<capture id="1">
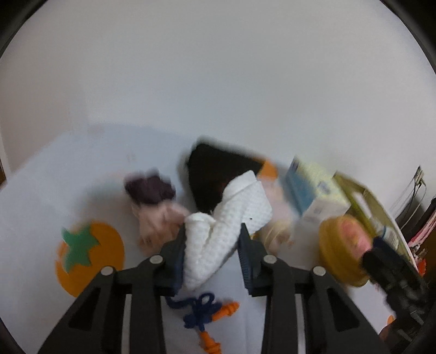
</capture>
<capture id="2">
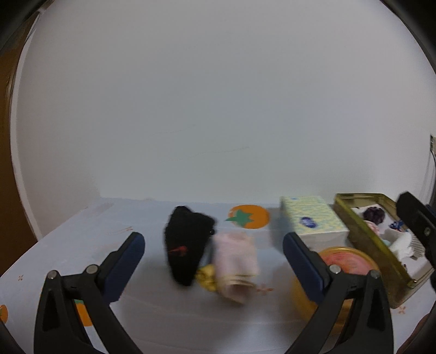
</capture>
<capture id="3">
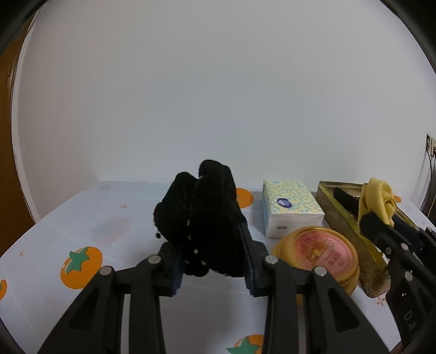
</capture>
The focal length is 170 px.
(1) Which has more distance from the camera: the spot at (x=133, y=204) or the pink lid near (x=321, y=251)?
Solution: The spot at (x=133, y=204).
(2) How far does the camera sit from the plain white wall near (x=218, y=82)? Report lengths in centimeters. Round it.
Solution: 32 cm.
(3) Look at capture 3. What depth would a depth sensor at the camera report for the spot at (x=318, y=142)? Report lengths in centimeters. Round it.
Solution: 34 cm.
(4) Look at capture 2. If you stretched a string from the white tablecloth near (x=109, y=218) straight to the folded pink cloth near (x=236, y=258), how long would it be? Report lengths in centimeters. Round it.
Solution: 32 cm.
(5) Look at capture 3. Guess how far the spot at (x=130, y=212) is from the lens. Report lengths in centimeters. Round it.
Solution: 32 cm.
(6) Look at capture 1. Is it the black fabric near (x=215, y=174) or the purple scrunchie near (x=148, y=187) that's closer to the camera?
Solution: The purple scrunchie.
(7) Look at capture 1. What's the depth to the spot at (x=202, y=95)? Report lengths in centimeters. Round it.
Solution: 31 cm.
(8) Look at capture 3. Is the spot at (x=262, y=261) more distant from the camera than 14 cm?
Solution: No.
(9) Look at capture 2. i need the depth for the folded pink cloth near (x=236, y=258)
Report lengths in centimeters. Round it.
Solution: 19 cm.
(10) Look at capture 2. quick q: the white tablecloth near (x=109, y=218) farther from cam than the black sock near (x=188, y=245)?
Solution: Yes.
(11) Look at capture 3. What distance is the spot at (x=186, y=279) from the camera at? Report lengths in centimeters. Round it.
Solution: 18 cm.
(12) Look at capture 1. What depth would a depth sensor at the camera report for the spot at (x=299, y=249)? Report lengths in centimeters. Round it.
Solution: 19 cm.
